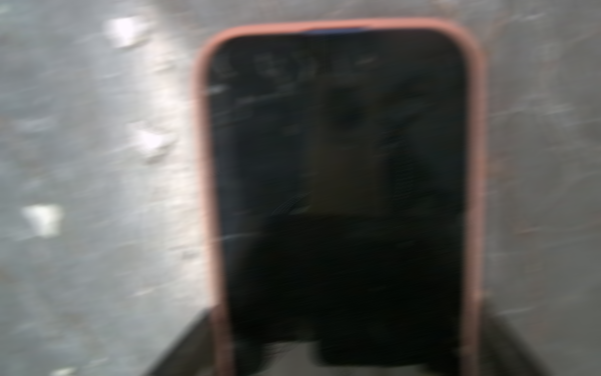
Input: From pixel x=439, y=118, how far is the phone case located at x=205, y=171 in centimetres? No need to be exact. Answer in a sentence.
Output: The direct distance between pixel x=439, y=118 and the phone case located at x=205, y=171 works out to 7 centimeters.
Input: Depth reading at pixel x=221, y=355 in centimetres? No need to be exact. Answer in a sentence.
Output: Along the camera's viewing axis, pixel x=221, y=355 is 10 centimeters out.
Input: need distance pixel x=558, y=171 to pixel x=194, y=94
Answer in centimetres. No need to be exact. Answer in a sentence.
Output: A string stretched from pixel x=558, y=171 to pixel x=194, y=94 would measure 11 centimeters.
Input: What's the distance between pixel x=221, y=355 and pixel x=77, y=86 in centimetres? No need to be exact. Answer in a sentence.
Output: The straight-line distance between pixel x=221, y=355 and pixel x=77, y=86 is 9 centimeters.
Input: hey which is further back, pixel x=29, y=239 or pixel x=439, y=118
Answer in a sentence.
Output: Comparing pixel x=439, y=118 and pixel x=29, y=239, the more distant object is pixel x=29, y=239.
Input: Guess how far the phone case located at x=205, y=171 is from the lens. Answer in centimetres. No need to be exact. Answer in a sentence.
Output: Looking through the camera, the phone case located at x=205, y=171 is about 10 centimeters away.
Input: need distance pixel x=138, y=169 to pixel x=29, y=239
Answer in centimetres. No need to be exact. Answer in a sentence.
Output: As the crow flies, pixel x=138, y=169 to pixel x=29, y=239 is 4 centimeters.
